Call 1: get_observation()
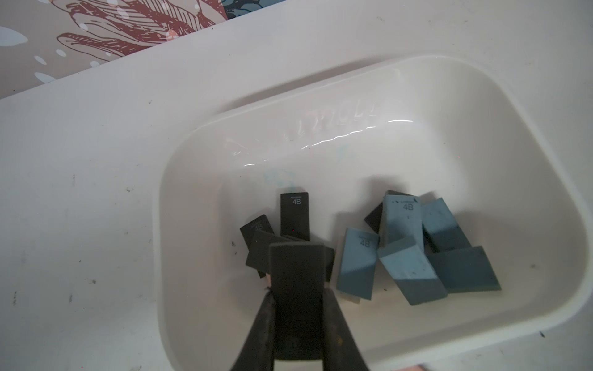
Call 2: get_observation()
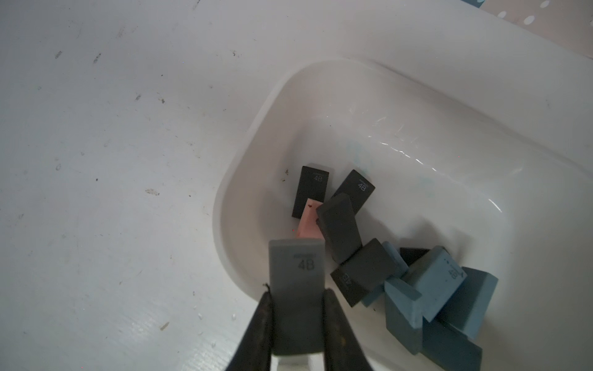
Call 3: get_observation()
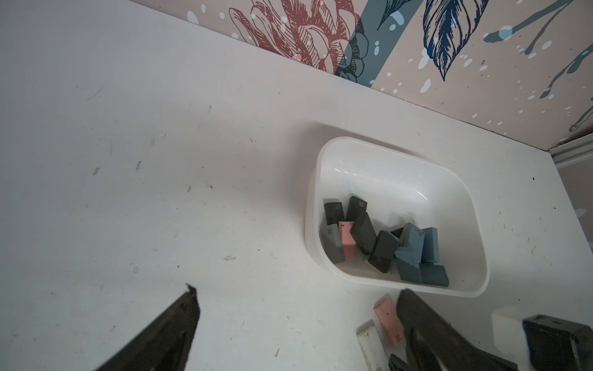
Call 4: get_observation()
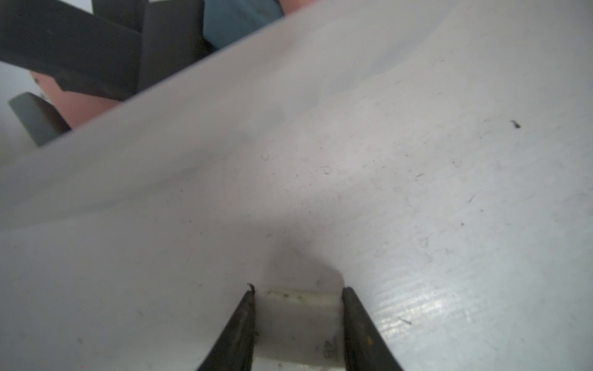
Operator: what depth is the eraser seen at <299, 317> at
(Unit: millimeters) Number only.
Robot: 84
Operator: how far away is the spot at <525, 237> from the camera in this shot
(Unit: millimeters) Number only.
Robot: 85
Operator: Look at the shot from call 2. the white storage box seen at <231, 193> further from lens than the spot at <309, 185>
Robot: No
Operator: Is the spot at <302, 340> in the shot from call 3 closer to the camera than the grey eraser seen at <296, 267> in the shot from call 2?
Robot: No
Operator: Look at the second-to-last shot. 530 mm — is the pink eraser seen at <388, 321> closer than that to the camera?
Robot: Yes
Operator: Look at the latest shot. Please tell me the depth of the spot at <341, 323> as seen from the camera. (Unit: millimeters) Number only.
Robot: 84
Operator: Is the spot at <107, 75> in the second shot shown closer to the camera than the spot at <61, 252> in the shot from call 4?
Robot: No
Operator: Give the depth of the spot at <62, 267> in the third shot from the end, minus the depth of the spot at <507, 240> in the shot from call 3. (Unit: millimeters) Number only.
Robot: -208
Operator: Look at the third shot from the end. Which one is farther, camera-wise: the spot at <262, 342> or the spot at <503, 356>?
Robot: spot at <503, 356>
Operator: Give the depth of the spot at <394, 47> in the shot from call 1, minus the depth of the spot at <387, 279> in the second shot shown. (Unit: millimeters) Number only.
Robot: 75
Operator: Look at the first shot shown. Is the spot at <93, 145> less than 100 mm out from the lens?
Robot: No
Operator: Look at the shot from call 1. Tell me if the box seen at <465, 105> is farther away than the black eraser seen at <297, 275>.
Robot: Yes
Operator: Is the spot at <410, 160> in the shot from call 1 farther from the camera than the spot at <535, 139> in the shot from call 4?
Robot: Yes
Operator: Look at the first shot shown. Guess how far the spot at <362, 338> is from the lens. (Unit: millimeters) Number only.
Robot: 128
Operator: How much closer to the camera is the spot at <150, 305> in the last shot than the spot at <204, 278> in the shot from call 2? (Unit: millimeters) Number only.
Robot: 76
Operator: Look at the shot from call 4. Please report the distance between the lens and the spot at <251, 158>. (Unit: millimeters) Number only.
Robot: 100
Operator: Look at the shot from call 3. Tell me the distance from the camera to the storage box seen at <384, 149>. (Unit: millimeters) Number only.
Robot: 286
